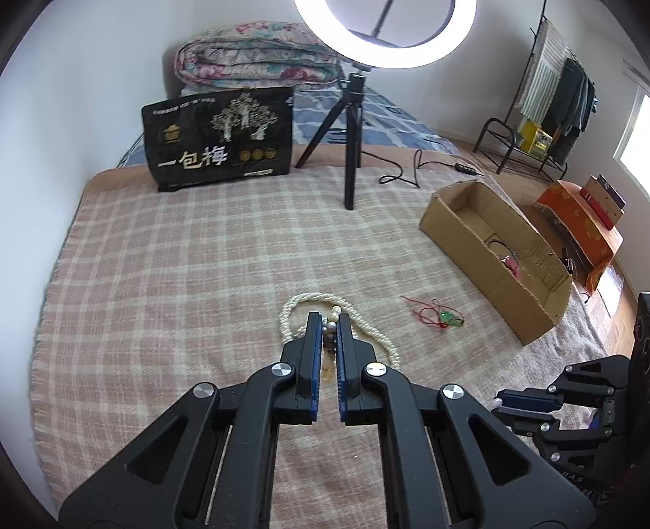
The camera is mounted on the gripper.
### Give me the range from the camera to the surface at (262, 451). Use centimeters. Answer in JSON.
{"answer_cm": 4.6}

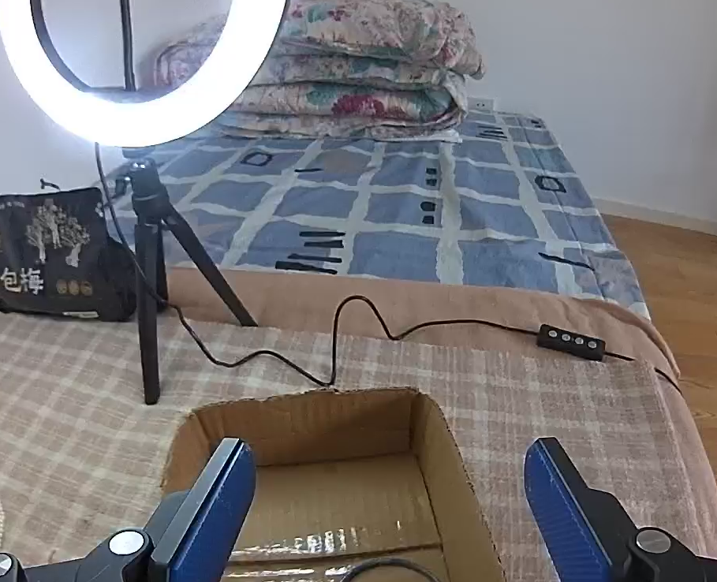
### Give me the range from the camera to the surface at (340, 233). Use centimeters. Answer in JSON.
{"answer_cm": 66.9}

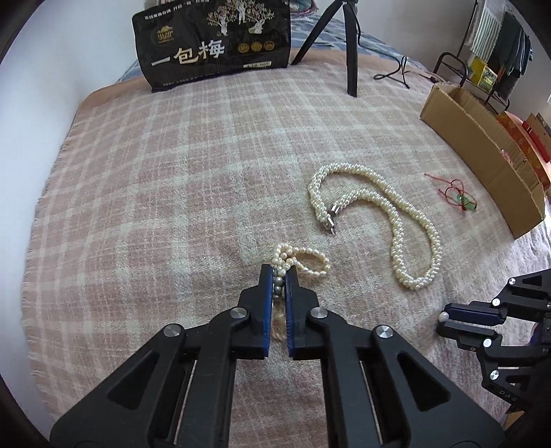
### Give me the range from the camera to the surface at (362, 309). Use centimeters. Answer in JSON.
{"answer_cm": 12.4}

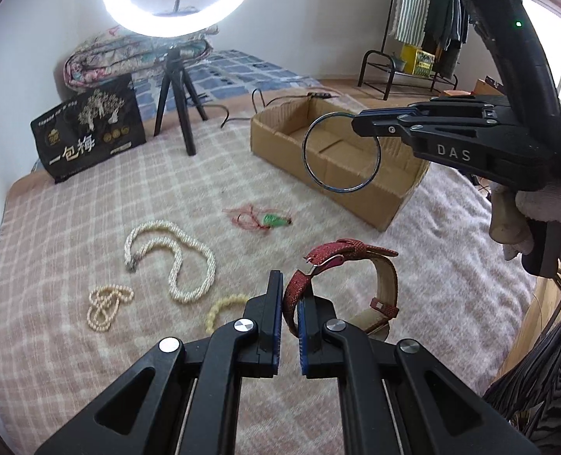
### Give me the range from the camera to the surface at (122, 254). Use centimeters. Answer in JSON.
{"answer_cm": 24.4}

